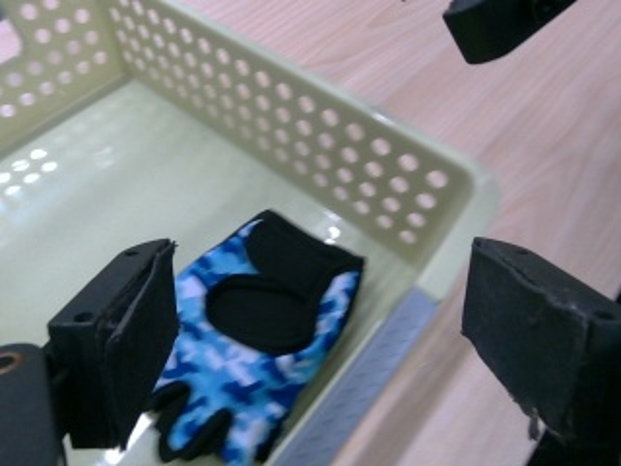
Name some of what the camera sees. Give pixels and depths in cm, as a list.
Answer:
- glove (259, 329): 19.6 cm

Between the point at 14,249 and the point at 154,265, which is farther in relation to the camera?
the point at 14,249

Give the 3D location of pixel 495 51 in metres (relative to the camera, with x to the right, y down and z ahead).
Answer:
(0.052, -0.051, 0.122)

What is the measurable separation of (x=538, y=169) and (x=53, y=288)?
0.311m

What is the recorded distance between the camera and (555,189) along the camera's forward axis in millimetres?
282

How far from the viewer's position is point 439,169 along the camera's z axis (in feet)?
0.624

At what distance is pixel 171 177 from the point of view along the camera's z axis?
0.271 m

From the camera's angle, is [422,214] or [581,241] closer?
[422,214]

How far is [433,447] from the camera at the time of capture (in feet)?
0.646

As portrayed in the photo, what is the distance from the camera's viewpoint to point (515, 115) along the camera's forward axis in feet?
1.040

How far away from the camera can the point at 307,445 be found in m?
0.119

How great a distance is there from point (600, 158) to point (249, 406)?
0.284 metres

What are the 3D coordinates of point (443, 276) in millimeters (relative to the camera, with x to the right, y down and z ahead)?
(46, 15, 150)

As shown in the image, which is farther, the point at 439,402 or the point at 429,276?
the point at 439,402

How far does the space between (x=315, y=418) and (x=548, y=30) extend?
1.306ft

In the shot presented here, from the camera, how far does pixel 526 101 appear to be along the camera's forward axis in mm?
325

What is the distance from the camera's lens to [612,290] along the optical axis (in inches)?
9.65

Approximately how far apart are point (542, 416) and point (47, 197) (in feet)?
0.925
